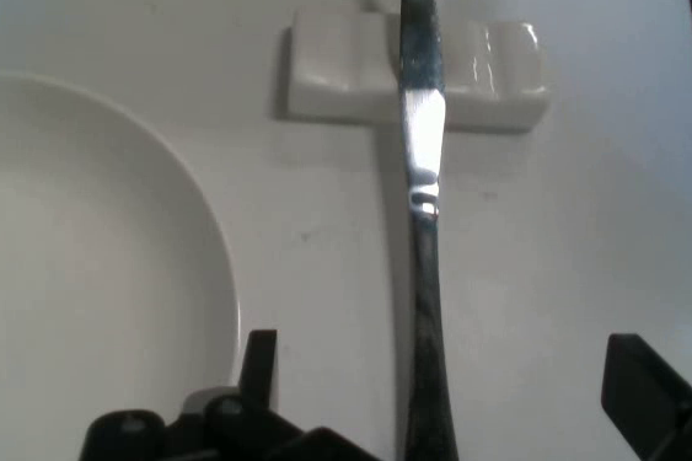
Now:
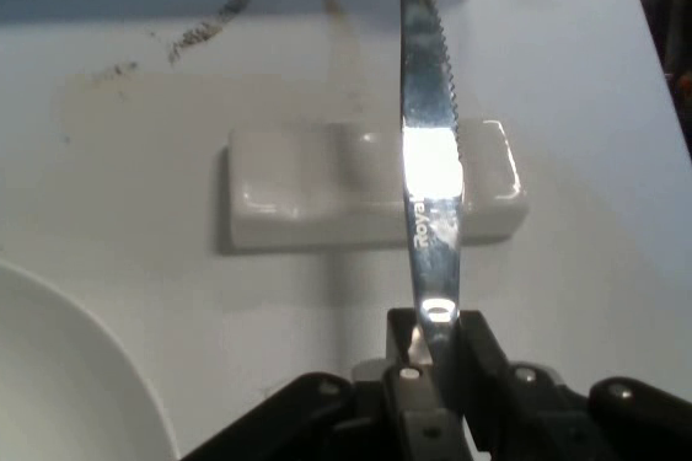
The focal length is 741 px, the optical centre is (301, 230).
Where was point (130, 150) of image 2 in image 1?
[207, 21]
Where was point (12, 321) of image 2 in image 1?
[107, 150]
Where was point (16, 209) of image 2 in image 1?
[108, 62]
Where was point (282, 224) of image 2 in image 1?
[333, 95]
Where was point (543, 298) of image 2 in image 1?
[552, 183]
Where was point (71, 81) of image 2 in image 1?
out of view
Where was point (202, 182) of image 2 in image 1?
[266, 55]
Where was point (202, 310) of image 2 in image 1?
[258, 163]
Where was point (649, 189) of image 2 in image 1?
[660, 100]
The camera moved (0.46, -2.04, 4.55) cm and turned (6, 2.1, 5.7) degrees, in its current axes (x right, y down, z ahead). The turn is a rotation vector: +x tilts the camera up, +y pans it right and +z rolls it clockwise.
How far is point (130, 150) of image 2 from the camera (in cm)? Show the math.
Same point in image 1: (207, 21)
Lens distortion: small
Corrected for the turn = (207, 21) rotated by (-6, -2.1, -5.7) degrees = (166, 113)
Parallax in y = 113 - 150 = -37 px
Pixels from centre = 113 - 230 = -117 px
Depth = (focal length × move down - pixels from centre × move ahead) / parallax = (741 × (-2.04) - (-117) × 4.55) / (-37) = (-1511.64 - (-532.35)) / (-37) = -979.29 / (-37) = 26.5 cm
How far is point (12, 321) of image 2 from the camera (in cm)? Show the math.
Same point in image 1: (107, 150)
Lens distortion: small
Corrected for the turn = (107, 150) rotated by (-6, -2.1, -5.7) degrees = (75, 248)
Parallax in y = 248 - 321 = -73 px
Pixels from centre = 248 - 230 = 18 px
Depth = (focal length × move down - pixels from centre × move ahead) / parallax = (741 × (-2.04) - 18 × 4.55) / (-73) = (-1511.64 - 81.9) / (-73) = -1593.54 / (-73) = 21.8 cm
